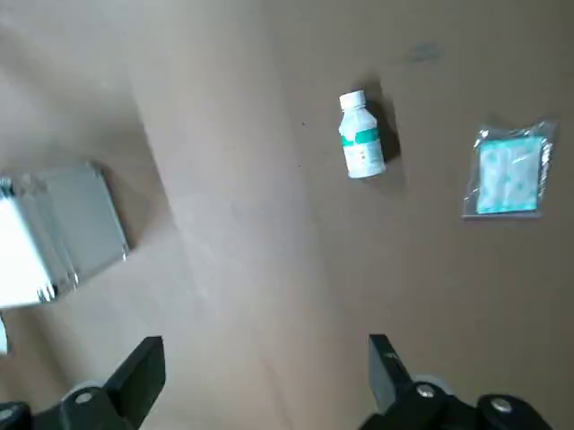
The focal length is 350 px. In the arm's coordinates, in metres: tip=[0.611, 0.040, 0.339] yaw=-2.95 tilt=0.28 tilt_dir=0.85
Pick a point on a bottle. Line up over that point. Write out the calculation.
Bottle: pixel (360, 148)
Where the gripper would land: (337, 187)
Offset right in the image ≈ 0.030 m
Offset up in the image ≈ 0.057 m
Image right, in the arm's axes = (cos(yaw), sin(yaw)) = (cos(-2.95), sin(-2.95)) = (-0.982, -0.190)
Image up, in the arm's axes = (-sin(yaw), cos(yaw)) = (0.190, -0.982)
Move = offset right * image right + offset up * image up = 0.030 * (-0.982, -0.190) + 0.057 * (0.190, -0.982) = (-0.019, -0.062) m
New position = tip + move = (0.611, 0.040) + (-0.019, -0.062) = (0.592, -0.022) m
Distance to move = sqrt((-0.019)^2 + (-0.062)^2) = 0.065 m
Lined up to begin with (within 0.02 m)? 0.065 >= 0.02, so no
